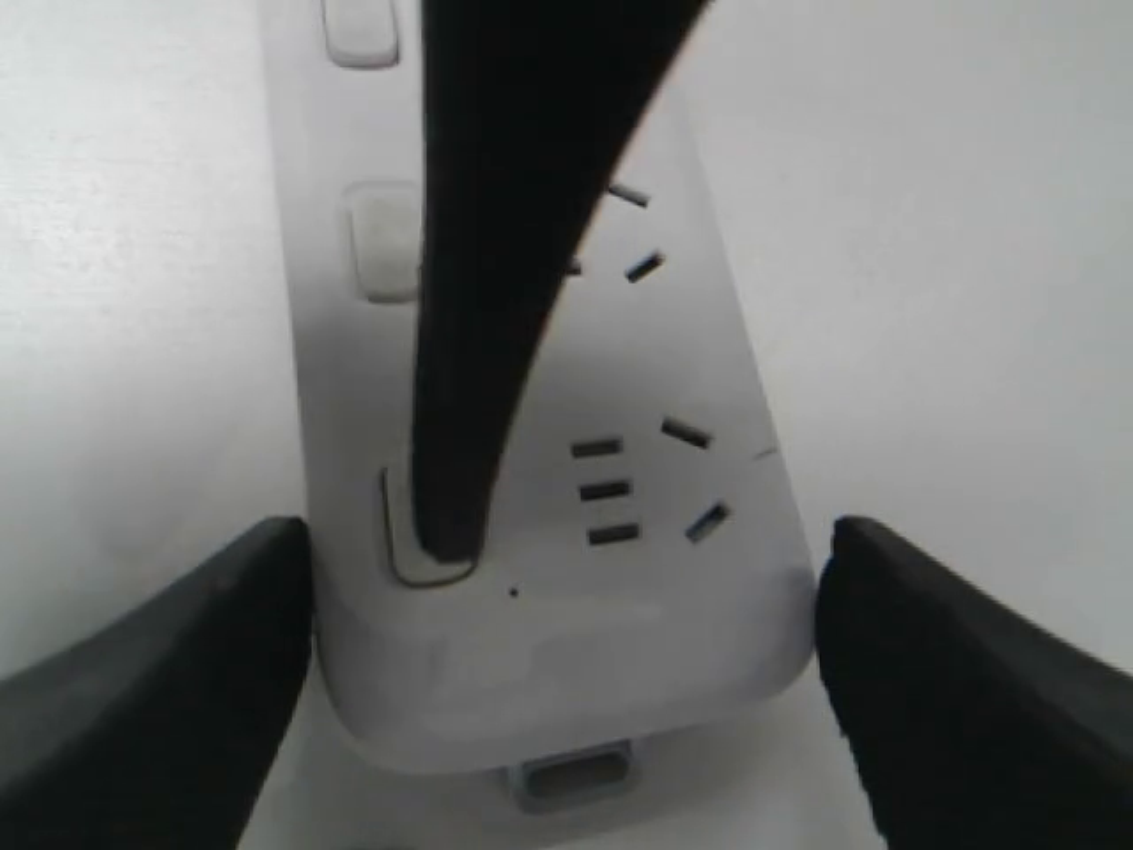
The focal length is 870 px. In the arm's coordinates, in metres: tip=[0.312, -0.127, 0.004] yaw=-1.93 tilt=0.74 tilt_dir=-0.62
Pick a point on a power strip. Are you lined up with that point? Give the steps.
Power strip: at (585, 620)
Going straight down, the gripper lands at: (575, 618)
Offset right in the picture ≈ 0.000 m
Offset up in the picture ≈ 0.000 m
Picture right, in the arm's axes = (cos(yaw), sin(yaw)) = (cos(-1.93), sin(-1.93)) = (-0.352, -0.936)
Picture up, in the arm's axes = (-sin(yaw), cos(yaw)) = (0.936, -0.352)
Move = offset right × picture right + offset up × picture up = 0.000 × (-0.352, -0.936) + 0.000 × (0.936, -0.352) = (0.000, 0.000) m
Target = tip + move = (0.312, -0.127) + (0.000, 0.000) = (0.312, -0.127) m
Distance to move = √(0.000² + 0.000²) = 0.000 m
Lined up (within 0.02 m)? 0.000 < 0.02, so yes
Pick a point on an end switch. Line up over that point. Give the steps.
End switch: at (399, 558)
Going straight down, the gripper lands at: (575, 618)
Offset right in the picture ≈ -0.024 m
Offset up in the picture ≈ 0.007 m
Picture right, in the arm's axes = (cos(yaw), sin(yaw)) = (cos(-1.93), sin(-1.93)) = (-0.352, -0.936)
Picture up, in the arm's axes = (-sin(yaw), cos(yaw)) = (0.936, -0.352)
Move = offset right × picture right + offset up × picture up = -0.024 × (-0.352, -0.936) + 0.007 × (0.936, -0.352) = (0.015, 0.020) m
Target = tip + move = (0.312, -0.127) + (0.015, 0.020) = (0.327, -0.107) m
Distance to move = √(0.015² + 0.020²) = 0.025 m
Lined up before moving (within 0.02 m)? 0.025 ≥ 0.02, so no
